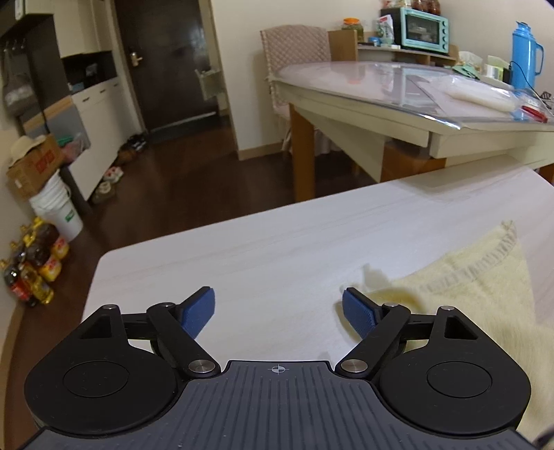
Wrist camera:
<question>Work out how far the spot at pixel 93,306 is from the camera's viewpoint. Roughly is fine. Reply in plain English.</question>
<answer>The camera is separated from the spot at pixel 93,306 by 23 cm.</answer>
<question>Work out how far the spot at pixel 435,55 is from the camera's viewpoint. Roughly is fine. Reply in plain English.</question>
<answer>The camera is separated from the spot at pixel 435,55 by 121 cm.</answer>
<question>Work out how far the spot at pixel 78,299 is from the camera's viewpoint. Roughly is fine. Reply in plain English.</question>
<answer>The camera is separated from the spot at pixel 78,299 by 102 cm.</answer>
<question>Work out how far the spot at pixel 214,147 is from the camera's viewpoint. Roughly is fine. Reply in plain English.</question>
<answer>The camera is separated from the spot at pixel 214,147 by 215 cm.</answer>
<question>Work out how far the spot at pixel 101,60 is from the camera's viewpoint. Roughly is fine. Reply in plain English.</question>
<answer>The camera is separated from the spot at pixel 101,60 by 195 cm.</answer>
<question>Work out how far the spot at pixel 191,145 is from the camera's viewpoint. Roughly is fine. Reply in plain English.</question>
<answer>The camera is separated from the spot at pixel 191,145 by 230 cm.</answer>
